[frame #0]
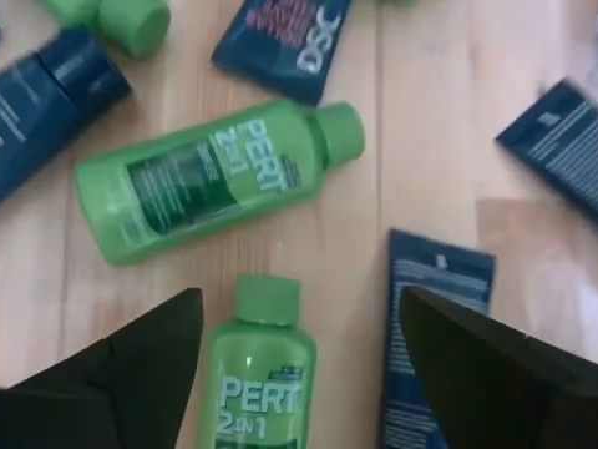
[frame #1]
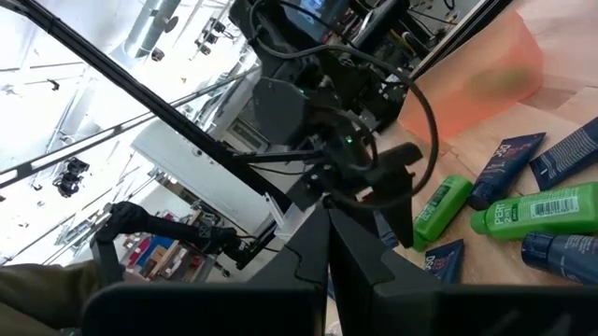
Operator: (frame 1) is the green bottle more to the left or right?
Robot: Right
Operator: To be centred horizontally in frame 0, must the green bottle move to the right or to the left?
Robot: Right
